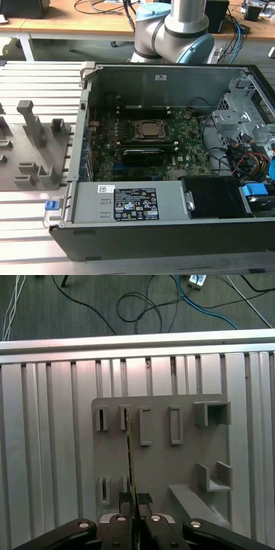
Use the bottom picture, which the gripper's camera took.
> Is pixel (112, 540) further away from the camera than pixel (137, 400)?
No
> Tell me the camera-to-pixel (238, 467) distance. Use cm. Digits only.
37.5
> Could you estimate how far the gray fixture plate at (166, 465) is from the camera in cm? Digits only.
35.9
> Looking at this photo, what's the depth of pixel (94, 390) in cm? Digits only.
35.8
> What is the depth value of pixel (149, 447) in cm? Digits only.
35.6
